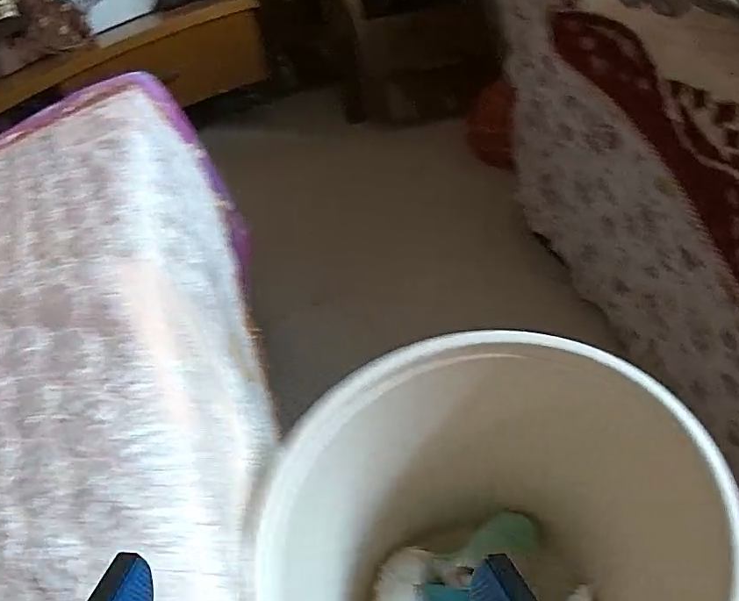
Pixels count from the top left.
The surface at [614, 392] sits 30.0 centimetres from the camera.
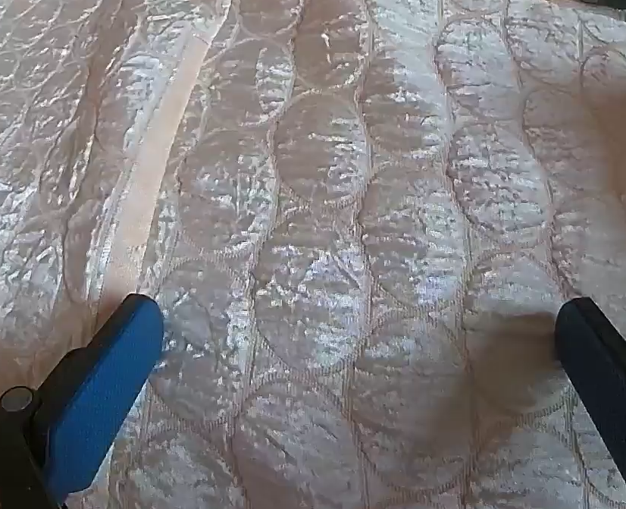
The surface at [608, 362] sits 7.8 centimetres from the camera.
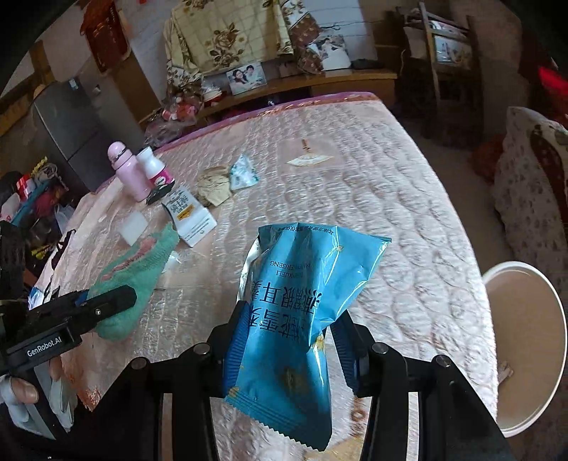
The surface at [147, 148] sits 35.7 centimetres from the camera.
